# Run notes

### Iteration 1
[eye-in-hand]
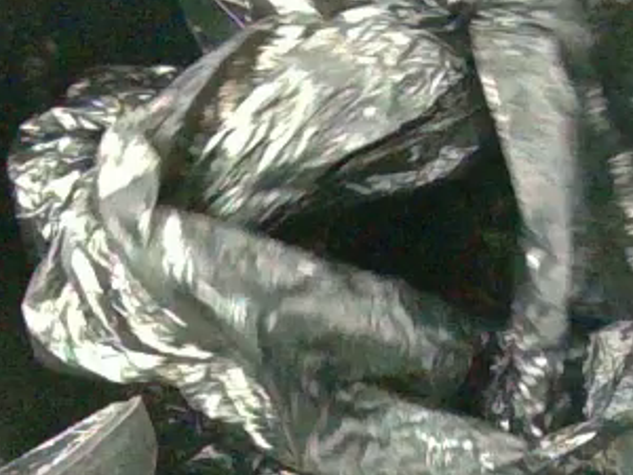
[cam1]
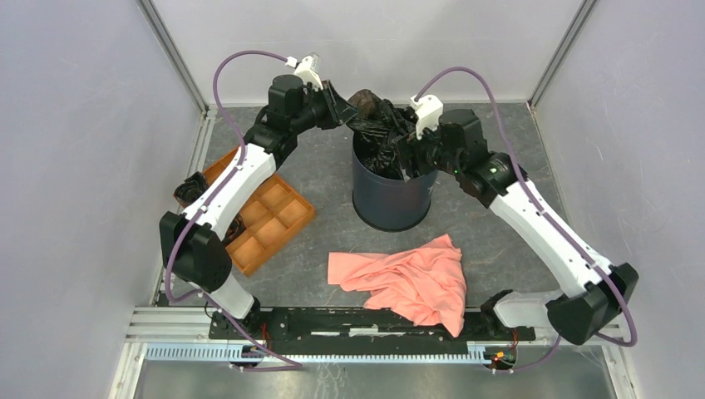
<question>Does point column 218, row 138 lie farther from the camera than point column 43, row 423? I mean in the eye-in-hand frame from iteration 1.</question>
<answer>no</answer>

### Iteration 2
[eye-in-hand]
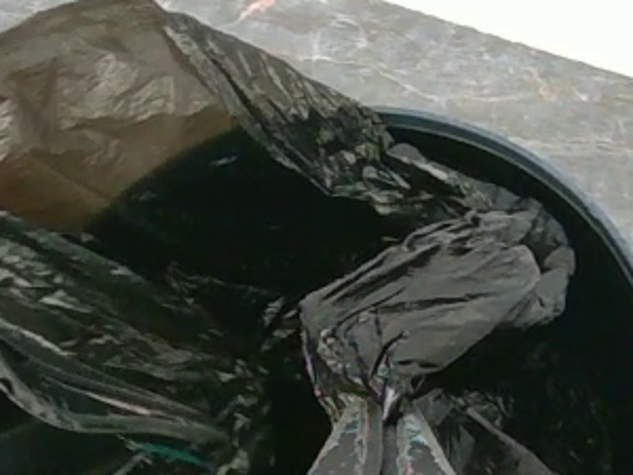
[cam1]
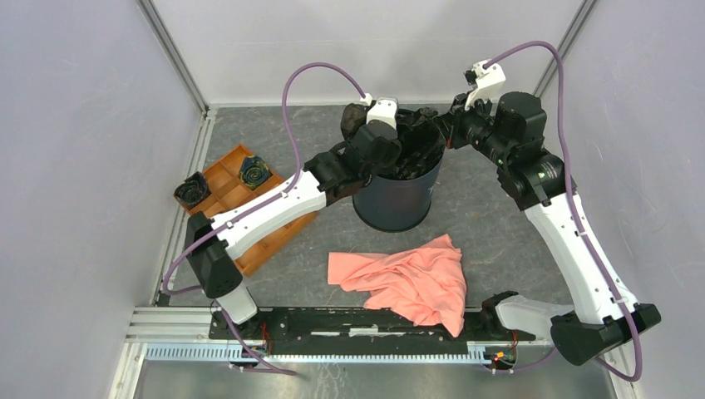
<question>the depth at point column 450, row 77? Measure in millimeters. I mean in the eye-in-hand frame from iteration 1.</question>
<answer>154</answer>
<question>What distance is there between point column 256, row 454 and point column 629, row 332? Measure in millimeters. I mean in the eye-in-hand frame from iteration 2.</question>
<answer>124</answer>
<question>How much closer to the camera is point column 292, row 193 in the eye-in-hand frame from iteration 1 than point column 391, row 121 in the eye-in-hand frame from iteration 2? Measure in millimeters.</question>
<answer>183</answer>
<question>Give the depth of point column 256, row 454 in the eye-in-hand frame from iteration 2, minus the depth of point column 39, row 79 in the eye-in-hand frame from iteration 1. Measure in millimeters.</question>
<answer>68</answer>
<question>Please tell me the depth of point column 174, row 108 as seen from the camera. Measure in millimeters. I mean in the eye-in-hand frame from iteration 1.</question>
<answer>151</answer>
